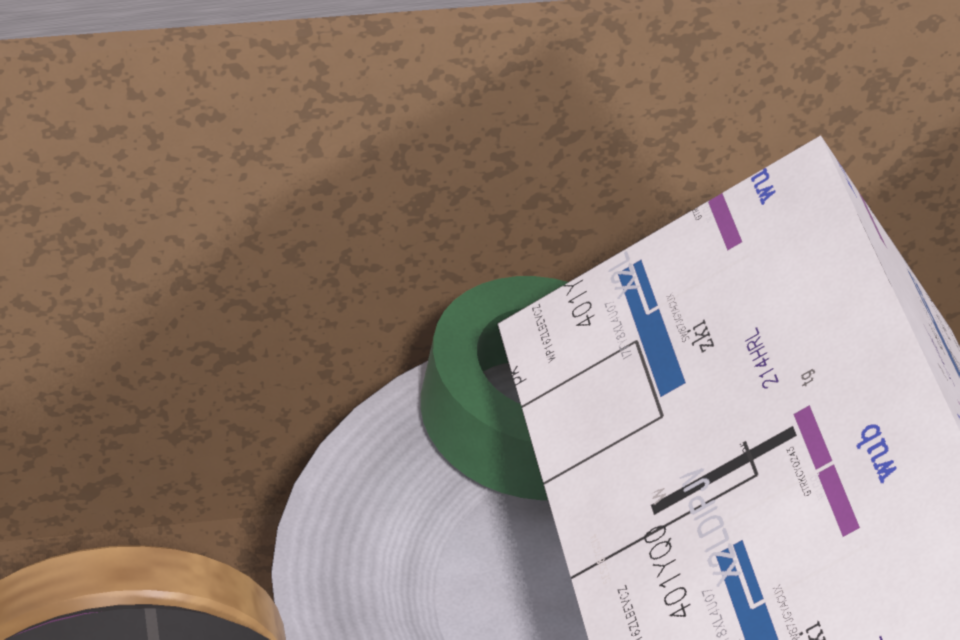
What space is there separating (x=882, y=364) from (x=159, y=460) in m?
0.267

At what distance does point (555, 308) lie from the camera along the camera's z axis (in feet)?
1.777

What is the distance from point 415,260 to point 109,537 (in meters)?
0.123

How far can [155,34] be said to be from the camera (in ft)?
1.973

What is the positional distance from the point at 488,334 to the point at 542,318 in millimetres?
67

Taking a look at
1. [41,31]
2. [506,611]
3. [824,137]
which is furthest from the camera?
[41,31]

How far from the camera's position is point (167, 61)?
60.2cm

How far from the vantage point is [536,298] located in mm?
612

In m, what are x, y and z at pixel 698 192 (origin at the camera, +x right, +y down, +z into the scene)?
(0.055, -0.032, 0.662)

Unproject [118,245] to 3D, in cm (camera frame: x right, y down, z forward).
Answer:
(-8.8, -1.8, 64.0)

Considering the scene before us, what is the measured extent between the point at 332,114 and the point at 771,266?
146 millimetres

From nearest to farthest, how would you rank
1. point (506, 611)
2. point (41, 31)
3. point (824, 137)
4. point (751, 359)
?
1. point (751, 359)
2. point (506, 611)
3. point (824, 137)
4. point (41, 31)

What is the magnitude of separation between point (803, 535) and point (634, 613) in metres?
0.034

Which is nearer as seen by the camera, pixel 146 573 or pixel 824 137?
pixel 146 573

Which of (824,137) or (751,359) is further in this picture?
(824,137)

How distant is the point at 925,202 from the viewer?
2.228 feet

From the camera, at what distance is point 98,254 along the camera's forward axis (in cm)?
64.1

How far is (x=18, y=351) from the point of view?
0.659 metres

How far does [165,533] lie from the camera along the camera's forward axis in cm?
71.4

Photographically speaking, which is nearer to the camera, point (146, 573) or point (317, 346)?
point (146, 573)

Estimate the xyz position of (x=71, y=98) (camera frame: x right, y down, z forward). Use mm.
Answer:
(-94, -51, 605)

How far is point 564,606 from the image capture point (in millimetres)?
580

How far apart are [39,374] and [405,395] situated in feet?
0.348
